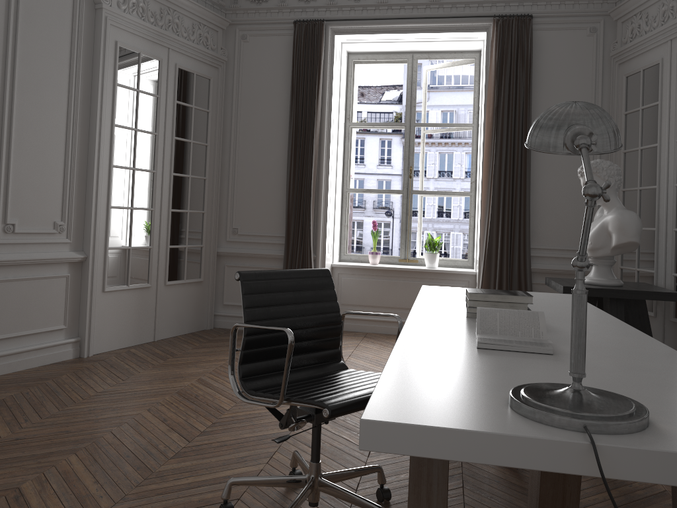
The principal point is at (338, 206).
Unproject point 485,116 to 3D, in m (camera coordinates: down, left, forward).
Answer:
(-0.85, -1.40, 5.55)

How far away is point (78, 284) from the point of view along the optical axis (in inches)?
178

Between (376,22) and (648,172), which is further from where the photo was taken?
(376,22)

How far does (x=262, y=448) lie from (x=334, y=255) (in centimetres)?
338

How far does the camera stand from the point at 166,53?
5.25m

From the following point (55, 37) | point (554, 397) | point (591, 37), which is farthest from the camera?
point (591, 37)

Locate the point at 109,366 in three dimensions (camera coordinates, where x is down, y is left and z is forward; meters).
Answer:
(1.17, 1.68, 4.27)

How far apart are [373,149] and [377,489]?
7147 mm

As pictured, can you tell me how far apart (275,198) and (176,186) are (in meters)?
1.00

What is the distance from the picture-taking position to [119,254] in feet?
15.8

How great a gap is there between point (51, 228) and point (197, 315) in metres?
1.83

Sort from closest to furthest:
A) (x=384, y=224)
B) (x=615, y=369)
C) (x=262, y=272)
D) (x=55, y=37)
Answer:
(x=615, y=369) < (x=262, y=272) < (x=55, y=37) < (x=384, y=224)

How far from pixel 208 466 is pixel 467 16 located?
452 cm

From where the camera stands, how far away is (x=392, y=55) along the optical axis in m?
6.42

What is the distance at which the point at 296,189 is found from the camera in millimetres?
5795

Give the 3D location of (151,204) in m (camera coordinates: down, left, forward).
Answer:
(-0.02, 1.64, 5.14)

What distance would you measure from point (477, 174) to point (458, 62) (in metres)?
1.39

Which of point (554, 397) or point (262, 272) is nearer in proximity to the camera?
point (554, 397)

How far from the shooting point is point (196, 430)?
3.08 m

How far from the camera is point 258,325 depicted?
2034 mm

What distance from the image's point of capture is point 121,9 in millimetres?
4771

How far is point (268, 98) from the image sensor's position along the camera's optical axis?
598 centimetres

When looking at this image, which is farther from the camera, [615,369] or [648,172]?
[648,172]
